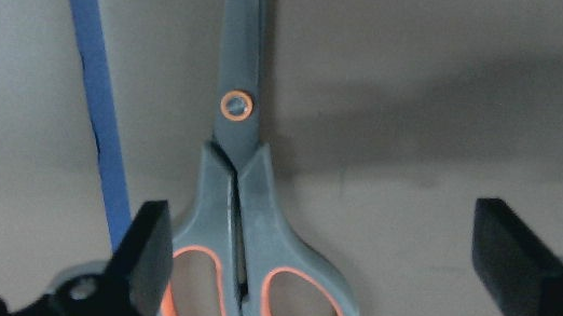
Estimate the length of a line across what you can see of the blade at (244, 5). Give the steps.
Real size ≈ 1.3 cm
Edges: (226, 5), (264, 7)
Size in the image = √((264 − 226)² + (7 − 5)²) = 38 px
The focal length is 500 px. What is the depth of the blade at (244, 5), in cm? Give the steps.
Depth = focal length × real size / size in the image = 500 × 1.3 / 38 = 17.1 cm
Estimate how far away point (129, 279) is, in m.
0.102
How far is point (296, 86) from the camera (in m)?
0.168
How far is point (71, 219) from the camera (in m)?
0.196
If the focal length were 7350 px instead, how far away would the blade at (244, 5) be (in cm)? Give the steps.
Depth = focal length × real size / size in the image = 7350 × 1.3 / 38 = 251.4 cm
